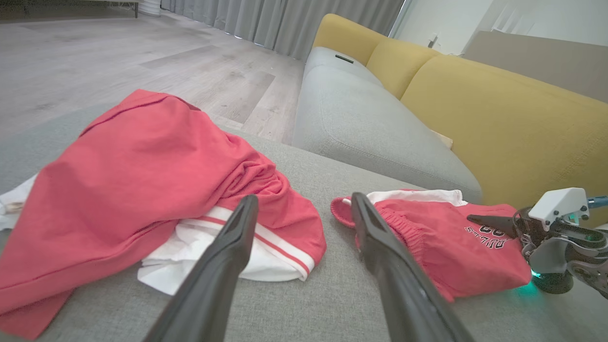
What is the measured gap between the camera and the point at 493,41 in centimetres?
137.0

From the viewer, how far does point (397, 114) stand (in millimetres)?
935

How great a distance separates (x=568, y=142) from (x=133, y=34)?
8.400ft

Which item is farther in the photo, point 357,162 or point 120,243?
point 357,162

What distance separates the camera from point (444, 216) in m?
0.320

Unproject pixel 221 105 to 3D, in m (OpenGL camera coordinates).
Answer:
(-0.457, 0.361, -1.321)

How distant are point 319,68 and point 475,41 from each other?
1055 mm

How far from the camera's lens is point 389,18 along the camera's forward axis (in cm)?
316.8

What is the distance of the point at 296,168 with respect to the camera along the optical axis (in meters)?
0.346

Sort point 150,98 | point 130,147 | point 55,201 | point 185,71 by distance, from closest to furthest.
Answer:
point 55,201, point 130,147, point 150,98, point 185,71

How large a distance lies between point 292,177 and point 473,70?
1.140 meters

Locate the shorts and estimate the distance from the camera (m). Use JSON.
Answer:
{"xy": [428, 243], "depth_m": 0.206}

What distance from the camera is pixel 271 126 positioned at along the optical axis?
1.326 meters

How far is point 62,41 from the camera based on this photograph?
1298 millimetres

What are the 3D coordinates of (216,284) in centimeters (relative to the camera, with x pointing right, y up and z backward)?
(-2.5, -3.2, -6.5)

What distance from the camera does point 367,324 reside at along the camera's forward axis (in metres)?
0.183

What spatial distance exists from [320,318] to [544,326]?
270mm

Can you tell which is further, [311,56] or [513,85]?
[311,56]
